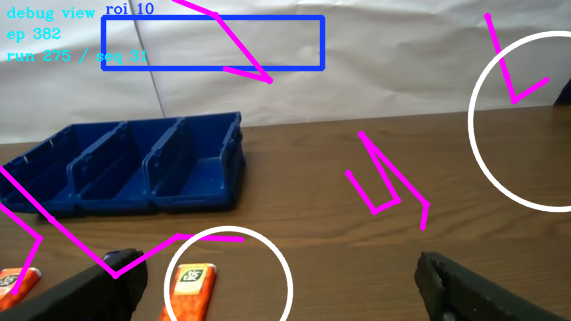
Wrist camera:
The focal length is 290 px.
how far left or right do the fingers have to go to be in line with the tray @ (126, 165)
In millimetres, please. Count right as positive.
-259
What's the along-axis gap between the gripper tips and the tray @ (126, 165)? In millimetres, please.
330
